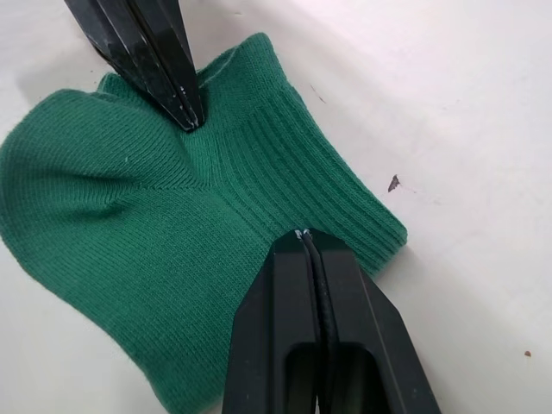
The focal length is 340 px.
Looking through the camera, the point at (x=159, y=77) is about 10.7cm away.
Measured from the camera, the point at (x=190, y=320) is 8.6cm away.
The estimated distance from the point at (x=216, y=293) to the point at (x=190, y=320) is 0.9cm.
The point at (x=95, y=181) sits 10.1cm from the camera.
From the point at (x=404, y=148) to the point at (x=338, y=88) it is 4.0cm.
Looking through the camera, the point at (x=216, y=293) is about 9.1cm away.
